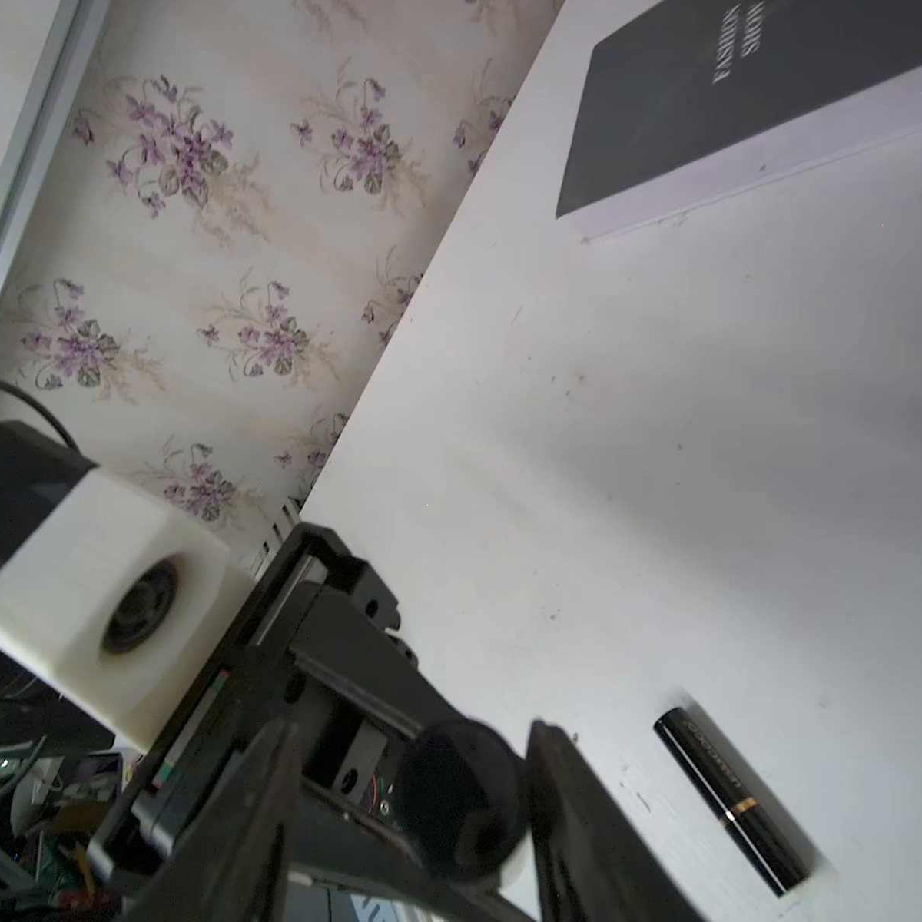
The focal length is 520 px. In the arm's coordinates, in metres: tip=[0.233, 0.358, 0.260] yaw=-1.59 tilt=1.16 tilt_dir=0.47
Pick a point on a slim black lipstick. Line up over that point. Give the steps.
Slim black lipstick: pixel (743, 817)
Spot straight below the gripper: (793, 751)
Error right in the picture ~ -0.023 m
Error up in the picture ~ -0.026 m
Picture right, in the arm's axes = (cos(yaw), sin(yaw)) = (cos(-1.59), sin(-1.59)) = (-0.019, -1.000)
Picture up, in the arm's axes = (-sin(yaw), cos(yaw)) = (1.000, -0.019)
Move = error right * picture right + error up * picture up = -0.023 * (-0.019, -1.000) + (-0.026) * (1.000, -0.019) = (-0.026, 0.023) m
Goal = tip + move = (0.233, 0.358) + (-0.026, 0.023) = (0.207, 0.381) m
Length of the move = sqrt((-0.026)**2 + 0.023**2) = 0.035 m
Already lined up (within 0.02 m)? 0.035 >= 0.02, so no
